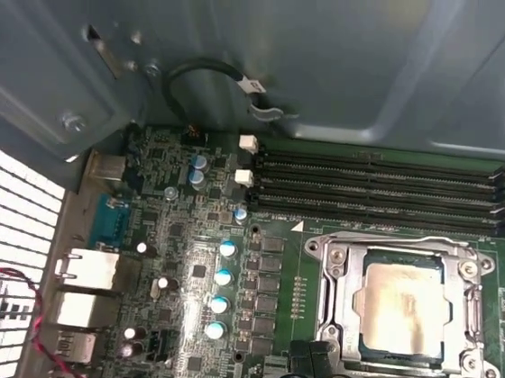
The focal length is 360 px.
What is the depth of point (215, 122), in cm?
20.5
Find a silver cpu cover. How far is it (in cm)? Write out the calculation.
Location: (400, 303)
Edge pixels: (318, 306), (481, 316)
Apparent span = √((481 − 318)² + (316 − 306)²) = 163 px
Real span ≈ 8.3 cm
Distance = focal length × real span ÷ apparent span = 360 × 8.3 ÷ 163 = 18.3 cm
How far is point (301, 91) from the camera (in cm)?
17.5
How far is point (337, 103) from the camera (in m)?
0.183
